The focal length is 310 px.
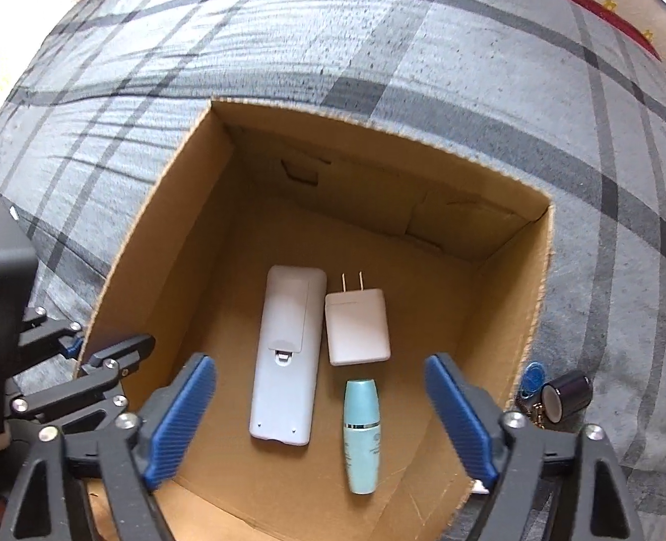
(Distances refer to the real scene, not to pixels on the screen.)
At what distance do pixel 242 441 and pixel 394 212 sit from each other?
0.697 feet

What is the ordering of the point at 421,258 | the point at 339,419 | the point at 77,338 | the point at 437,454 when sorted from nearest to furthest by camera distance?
the point at 77,338 < the point at 437,454 < the point at 339,419 < the point at 421,258

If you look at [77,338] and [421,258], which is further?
[421,258]

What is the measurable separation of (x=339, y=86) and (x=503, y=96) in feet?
0.62

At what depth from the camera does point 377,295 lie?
212 millimetres

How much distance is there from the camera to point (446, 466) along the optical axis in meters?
0.14

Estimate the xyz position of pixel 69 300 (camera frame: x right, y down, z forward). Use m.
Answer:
(-0.317, 0.037, 0.272)

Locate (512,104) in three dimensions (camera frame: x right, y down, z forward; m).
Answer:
(0.205, -0.187, 0.270)

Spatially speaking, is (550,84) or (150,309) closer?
(150,309)

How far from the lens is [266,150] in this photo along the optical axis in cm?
20.1

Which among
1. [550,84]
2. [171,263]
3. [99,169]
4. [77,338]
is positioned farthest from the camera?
[99,169]

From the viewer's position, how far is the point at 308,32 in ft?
1.11

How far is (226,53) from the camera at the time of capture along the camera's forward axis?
355 millimetres

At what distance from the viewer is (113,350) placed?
141mm

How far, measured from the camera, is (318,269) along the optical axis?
23.4cm

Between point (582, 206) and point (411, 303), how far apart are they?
213mm

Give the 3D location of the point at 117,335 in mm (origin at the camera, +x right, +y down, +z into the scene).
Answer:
(-132, 40, 154)

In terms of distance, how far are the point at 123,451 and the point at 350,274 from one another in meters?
0.20

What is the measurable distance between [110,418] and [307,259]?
7.22 inches

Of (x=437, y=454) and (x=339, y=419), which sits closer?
(x=437, y=454)

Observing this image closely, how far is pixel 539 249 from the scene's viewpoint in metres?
0.13

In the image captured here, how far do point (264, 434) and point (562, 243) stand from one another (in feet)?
0.98

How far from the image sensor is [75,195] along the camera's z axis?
0.32 m
